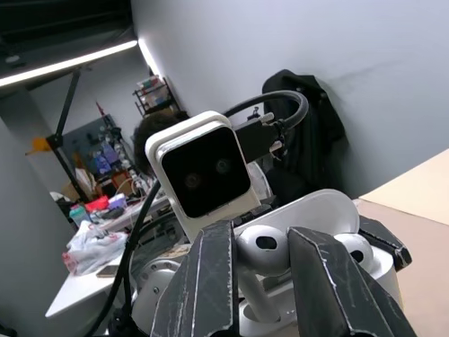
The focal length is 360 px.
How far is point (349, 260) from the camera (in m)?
0.074
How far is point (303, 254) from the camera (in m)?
0.085
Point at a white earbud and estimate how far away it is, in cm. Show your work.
Location: (263, 244)
Opposite edges: (260, 224), (265, 275)
Span in the image = √((265 − 260)² + (275 − 224)²) = 51 px
Actual span ≈ 1.5 cm
Depth = focal length × actual span ÷ span in the image = 360 × 1.5 ÷ 51 = 10.6 cm
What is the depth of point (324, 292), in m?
0.068
